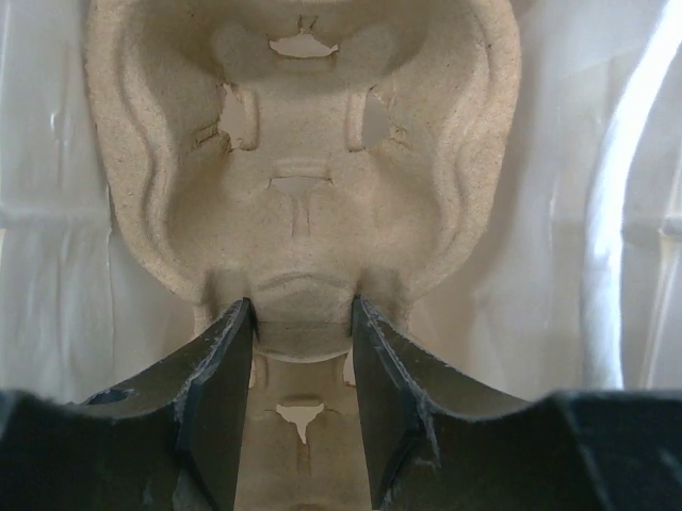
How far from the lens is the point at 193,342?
10.3cm

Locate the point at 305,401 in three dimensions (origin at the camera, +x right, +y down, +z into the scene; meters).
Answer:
(-0.013, 0.052, 0.163)

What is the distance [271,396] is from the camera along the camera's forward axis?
0.535 feet

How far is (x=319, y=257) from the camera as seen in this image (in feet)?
0.480

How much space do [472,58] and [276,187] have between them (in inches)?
3.08

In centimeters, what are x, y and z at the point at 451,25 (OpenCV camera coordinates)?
(3.0, -6.4, 12.9)

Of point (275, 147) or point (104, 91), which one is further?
point (275, 147)

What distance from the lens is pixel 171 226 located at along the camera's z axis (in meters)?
0.139

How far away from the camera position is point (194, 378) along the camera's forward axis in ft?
0.269

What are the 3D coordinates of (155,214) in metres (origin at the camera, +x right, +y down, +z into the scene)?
(-0.057, -0.012, 0.136)

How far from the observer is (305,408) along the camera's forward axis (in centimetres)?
16.4

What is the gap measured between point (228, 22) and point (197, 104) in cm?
2.6

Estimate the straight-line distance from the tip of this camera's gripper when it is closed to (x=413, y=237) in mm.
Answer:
43

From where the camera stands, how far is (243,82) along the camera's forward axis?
0.155 m

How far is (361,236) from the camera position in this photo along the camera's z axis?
15.8cm

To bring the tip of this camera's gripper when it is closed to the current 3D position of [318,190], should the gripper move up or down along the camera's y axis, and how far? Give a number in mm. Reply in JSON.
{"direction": "up", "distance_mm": 41}

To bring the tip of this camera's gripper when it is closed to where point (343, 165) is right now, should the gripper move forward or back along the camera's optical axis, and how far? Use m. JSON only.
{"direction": "forward", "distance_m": 0.020}

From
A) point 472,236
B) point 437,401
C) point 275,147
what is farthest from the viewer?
point 275,147

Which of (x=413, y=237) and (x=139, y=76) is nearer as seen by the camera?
(x=139, y=76)

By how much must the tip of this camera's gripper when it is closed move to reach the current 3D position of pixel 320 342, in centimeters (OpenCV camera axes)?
(0.6, 1.1, 0.0)

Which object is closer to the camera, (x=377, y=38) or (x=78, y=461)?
(x=78, y=461)

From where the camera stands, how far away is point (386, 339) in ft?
0.351

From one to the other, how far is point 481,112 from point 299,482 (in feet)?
0.446

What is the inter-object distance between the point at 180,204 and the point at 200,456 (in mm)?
89

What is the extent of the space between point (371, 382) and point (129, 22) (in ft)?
0.365

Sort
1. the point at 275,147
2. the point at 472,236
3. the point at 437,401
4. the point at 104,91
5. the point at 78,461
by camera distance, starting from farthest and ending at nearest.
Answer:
the point at 275,147 → the point at 472,236 → the point at 104,91 → the point at 437,401 → the point at 78,461

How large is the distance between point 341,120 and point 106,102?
78 millimetres
